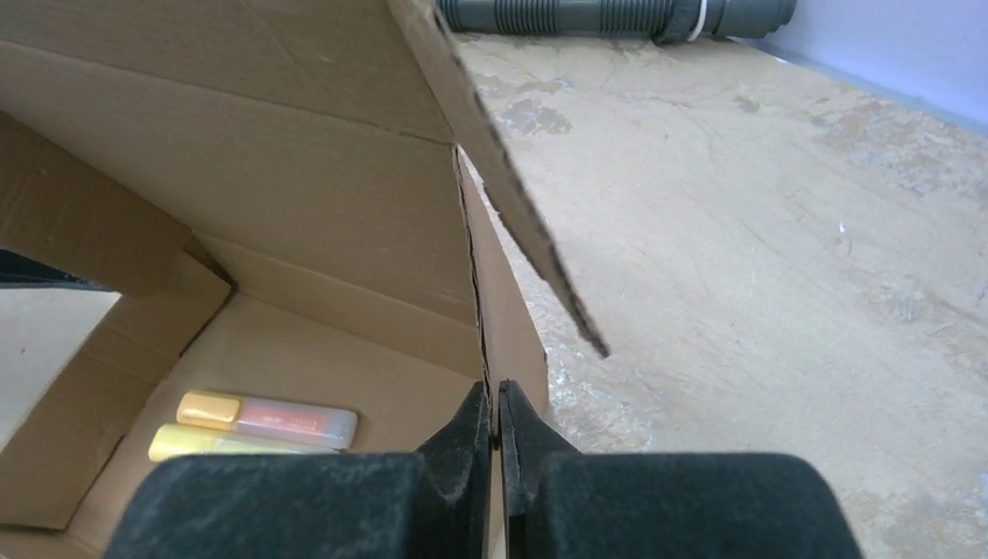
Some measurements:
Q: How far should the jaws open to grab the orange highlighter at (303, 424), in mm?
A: Approx. 23 millimetres.
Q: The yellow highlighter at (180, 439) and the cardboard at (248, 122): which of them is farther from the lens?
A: The yellow highlighter.
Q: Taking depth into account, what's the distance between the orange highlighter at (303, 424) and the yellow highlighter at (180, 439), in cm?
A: Approx. 7.6 centimetres.
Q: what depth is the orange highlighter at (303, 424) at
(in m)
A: Approx. 0.302 metres.
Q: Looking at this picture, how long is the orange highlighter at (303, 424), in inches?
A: Approx. 4.5 inches.
